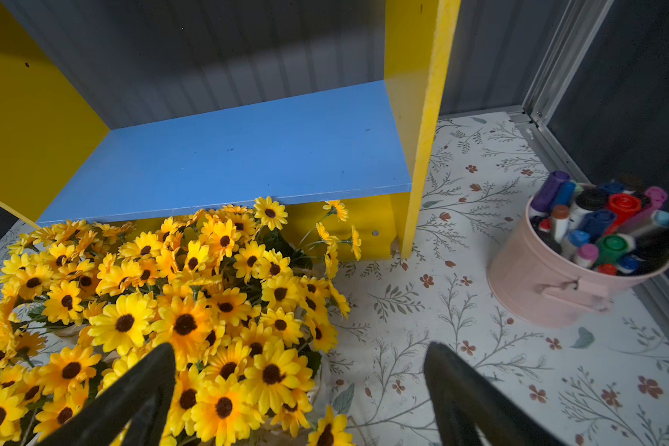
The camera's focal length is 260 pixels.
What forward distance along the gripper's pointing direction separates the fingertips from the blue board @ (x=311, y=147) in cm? About 26.3 cm.
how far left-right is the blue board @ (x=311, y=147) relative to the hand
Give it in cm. Right: 0.7 cm.
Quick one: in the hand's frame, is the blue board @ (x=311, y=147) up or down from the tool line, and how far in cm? Up: 1.1 cm.
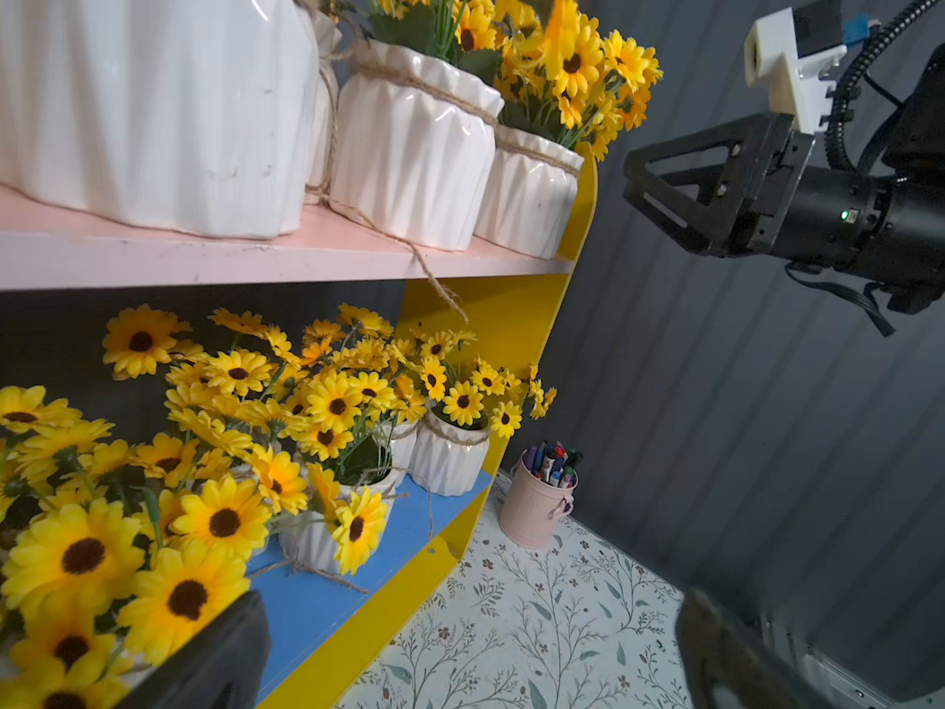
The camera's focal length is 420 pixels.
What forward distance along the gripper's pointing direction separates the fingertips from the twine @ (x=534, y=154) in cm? About 27.4 cm.
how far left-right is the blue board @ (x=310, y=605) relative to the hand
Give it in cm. Left: 12.2 cm.
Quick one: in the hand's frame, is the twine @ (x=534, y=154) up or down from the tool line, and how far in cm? Up: 8.4 cm.
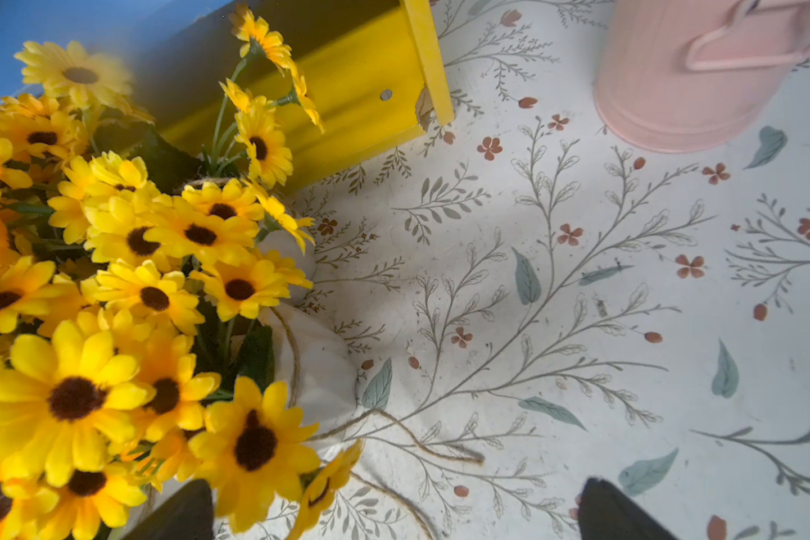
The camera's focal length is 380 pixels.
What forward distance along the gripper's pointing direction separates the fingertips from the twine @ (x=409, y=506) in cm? About 7.9 cm.
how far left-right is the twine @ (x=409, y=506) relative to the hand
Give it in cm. Right: 0.3 cm.
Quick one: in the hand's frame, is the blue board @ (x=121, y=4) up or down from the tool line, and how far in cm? Up: 12.0 cm.
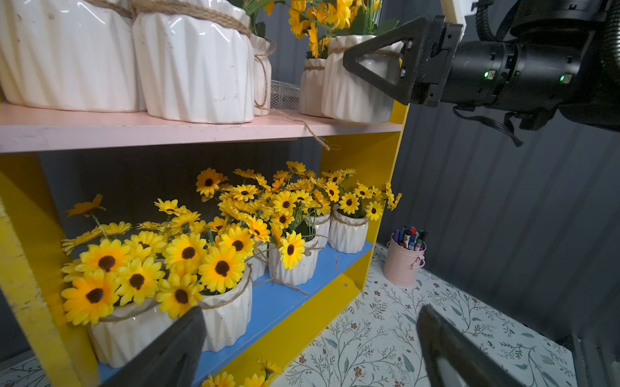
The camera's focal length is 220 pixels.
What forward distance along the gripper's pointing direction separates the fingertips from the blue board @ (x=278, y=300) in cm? About 18.0 cm.
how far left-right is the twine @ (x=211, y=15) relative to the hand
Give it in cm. Left: 6.9 cm.
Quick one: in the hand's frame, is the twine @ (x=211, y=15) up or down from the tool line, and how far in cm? Up: 12.4 cm.
